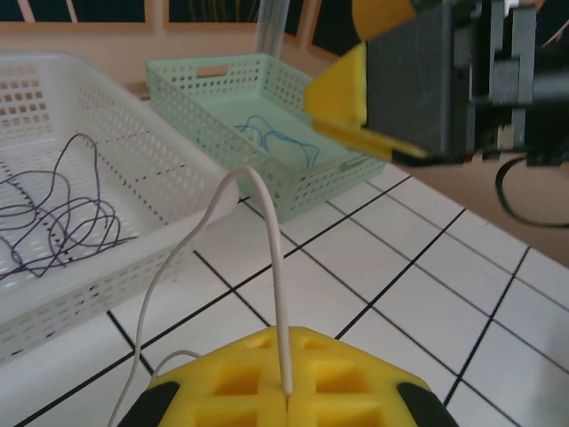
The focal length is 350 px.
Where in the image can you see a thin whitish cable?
[279,303]

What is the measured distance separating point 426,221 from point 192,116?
0.357 metres

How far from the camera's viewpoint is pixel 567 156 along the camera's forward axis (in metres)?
0.184

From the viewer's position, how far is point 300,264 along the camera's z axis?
386 millimetres

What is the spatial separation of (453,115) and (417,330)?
264 millimetres

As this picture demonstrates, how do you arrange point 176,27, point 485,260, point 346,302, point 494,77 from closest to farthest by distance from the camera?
point 494,77 → point 346,302 → point 485,260 → point 176,27

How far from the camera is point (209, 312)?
316 millimetres

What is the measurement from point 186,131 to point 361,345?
14.50 inches

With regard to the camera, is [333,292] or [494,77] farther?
[333,292]

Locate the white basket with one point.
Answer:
(133, 267)

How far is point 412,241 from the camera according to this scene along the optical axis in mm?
458

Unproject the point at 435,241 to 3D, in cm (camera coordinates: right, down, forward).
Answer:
(20.4, 3.5, 46.9)

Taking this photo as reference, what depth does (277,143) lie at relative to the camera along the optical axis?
1.894 ft

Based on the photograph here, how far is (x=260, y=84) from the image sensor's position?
69.5 cm

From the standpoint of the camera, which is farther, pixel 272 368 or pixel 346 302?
pixel 346 302

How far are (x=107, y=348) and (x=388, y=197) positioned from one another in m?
0.414

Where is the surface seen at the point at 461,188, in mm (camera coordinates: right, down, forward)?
(306, -47, 597)

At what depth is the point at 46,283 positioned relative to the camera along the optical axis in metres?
0.189

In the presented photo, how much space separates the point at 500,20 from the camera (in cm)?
14.1
